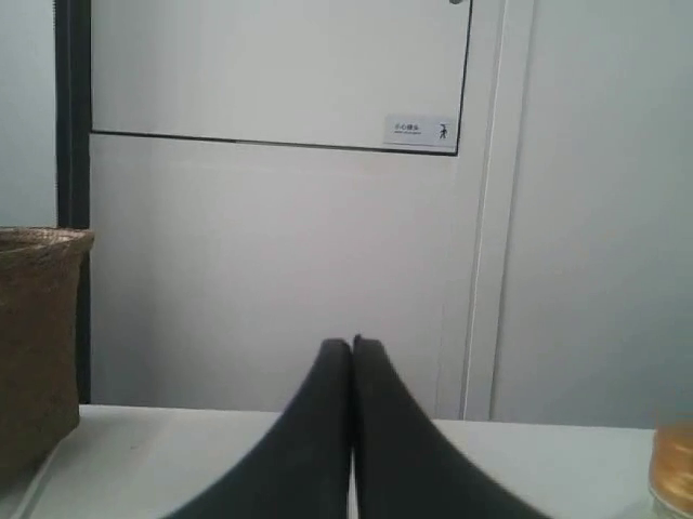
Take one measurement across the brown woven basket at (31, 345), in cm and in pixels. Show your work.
Physical size: about 25.8 cm
Edge pixels: (47, 228), (47, 454)
Size in pixels = 454 - 228 = 226 px
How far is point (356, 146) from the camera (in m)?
1.145
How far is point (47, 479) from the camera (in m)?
0.566
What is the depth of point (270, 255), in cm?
116.4
